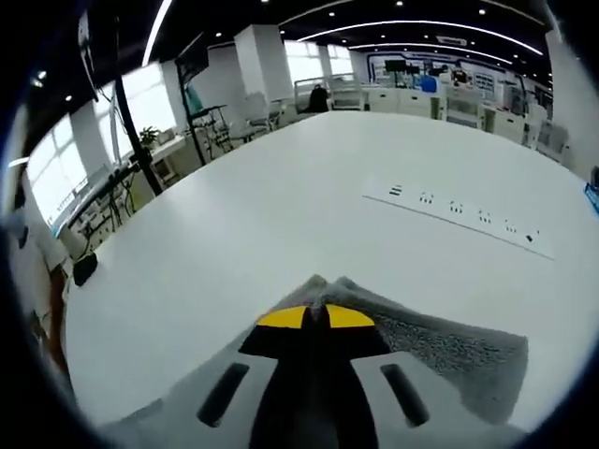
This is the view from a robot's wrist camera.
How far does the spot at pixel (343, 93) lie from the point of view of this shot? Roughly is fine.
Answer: 219 cm.
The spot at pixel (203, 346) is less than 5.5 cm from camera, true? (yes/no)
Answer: No.
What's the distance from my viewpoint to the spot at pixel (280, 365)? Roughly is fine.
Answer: 6 cm.
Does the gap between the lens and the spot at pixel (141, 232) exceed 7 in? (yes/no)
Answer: Yes.
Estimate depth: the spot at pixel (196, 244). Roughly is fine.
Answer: 22 cm.
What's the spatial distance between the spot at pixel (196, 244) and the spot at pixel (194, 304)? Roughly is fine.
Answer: 9 cm.
